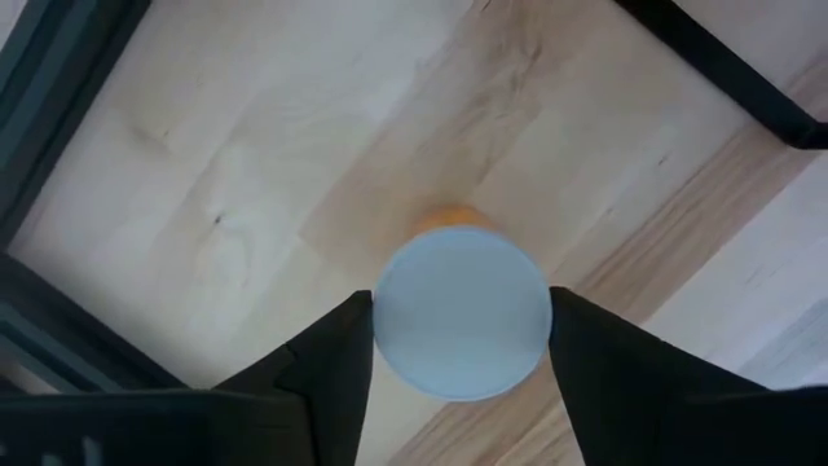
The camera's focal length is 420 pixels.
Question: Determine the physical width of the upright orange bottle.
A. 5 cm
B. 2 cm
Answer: A

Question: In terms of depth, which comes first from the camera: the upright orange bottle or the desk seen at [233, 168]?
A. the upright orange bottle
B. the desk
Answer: A

